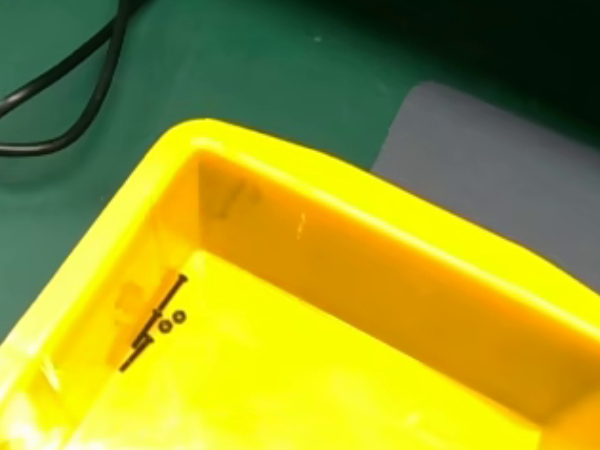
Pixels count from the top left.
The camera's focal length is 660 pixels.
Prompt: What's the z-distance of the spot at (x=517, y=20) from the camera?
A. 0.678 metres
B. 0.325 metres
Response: B. 0.325 metres

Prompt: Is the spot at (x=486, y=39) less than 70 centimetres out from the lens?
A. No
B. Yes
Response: B. Yes

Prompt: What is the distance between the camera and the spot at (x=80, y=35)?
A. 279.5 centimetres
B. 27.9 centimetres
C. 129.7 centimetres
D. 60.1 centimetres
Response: B. 27.9 centimetres

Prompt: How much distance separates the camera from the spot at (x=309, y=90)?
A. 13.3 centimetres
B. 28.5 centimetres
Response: B. 28.5 centimetres

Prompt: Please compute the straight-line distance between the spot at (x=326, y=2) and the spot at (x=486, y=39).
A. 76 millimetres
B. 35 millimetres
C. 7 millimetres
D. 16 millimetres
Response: A. 76 millimetres

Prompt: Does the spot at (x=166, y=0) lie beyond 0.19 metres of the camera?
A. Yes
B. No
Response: A. Yes

